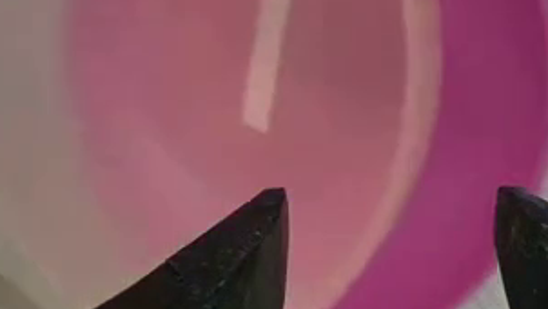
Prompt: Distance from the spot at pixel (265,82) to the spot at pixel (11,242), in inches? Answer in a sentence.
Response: The spot at pixel (265,82) lies at a distance from the spot at pixel (11,242) of about 9.4in.

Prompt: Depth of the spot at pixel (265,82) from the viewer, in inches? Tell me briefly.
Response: The spot at pixel (265,82) sits 8.6in from the camera.

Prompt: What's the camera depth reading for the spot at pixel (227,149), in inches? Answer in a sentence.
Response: Relative to the camera, the spot at pixel (227,149) sits at a depth of 9.3in.

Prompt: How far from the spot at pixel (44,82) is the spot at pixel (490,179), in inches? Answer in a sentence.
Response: The segment joining the spot at pixel (490,179) and the spot at pixel (44,82) has a length of 8.9in.

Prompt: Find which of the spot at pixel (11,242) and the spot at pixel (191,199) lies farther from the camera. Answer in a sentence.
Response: Of the pair the spot at pixel (11,242) and the spot at pixel (191,199), the one farther out is the spot at pixel (11,242).

